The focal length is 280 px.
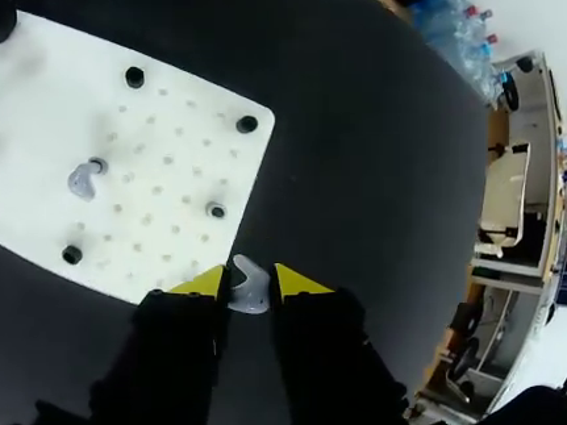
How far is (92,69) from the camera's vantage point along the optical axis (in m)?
0.129

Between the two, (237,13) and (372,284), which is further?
(372,284)

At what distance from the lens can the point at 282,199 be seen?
20.5cm

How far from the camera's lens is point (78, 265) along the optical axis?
143 millimetres

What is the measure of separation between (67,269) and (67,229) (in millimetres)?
27

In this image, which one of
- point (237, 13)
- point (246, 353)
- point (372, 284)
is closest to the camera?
point (237, 13)

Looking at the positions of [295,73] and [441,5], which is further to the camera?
[441,5]

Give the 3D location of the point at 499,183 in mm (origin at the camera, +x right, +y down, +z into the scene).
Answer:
(1008, -82, 1006)

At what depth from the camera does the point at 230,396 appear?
0.209m

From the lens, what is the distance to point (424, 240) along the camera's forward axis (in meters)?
0.291

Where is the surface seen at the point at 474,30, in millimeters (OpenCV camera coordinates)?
(1117, -941, 1035)

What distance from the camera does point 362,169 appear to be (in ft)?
0.773

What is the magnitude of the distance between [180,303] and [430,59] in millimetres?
367

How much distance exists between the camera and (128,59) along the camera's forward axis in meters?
0.139

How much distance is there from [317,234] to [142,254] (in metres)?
0.132

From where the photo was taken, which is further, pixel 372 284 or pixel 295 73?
pixel 372 284

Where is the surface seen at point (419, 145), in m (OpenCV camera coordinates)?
(0.148, -0.067, 0.271)

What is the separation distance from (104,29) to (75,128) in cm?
7.4

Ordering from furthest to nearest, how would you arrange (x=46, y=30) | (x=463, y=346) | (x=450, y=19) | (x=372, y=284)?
(x=463, y=346), (x=450, y=19), (x=372, y=284), (x=46, y=30)

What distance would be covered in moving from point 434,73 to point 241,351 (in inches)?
14.59

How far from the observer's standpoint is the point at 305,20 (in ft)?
0.643

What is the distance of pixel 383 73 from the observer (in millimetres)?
239

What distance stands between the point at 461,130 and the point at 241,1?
32.1 centimetres
